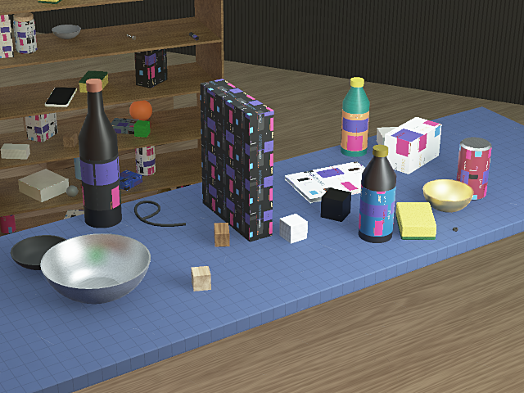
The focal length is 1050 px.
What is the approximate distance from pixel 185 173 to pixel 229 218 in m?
1.635

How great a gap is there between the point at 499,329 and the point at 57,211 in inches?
64.98

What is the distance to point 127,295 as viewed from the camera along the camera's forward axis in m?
1.898

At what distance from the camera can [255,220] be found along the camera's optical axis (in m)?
2.061

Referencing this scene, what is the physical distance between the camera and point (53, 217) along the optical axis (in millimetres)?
3799

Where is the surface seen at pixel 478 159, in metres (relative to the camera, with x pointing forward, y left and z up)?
(2.196, -0.452, 0.078)

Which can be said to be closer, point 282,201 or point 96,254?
point 96,254

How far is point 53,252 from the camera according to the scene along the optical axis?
1.923m

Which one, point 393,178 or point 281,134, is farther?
point 281,134

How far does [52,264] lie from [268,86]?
10.461ft

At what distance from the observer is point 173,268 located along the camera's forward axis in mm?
1986

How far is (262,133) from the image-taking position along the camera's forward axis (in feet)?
6.516

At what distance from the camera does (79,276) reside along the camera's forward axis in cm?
194.3

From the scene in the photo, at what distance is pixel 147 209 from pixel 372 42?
9.776 ft

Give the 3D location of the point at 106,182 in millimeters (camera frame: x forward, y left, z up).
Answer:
(2083, 307, 27)

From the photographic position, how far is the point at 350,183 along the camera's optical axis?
228.9cm

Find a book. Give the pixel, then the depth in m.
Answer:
(326,180), 2.303 m

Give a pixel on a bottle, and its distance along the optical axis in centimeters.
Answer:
(377, 198), 203.1 centimeters

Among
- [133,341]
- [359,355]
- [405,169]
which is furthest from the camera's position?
[359,355]
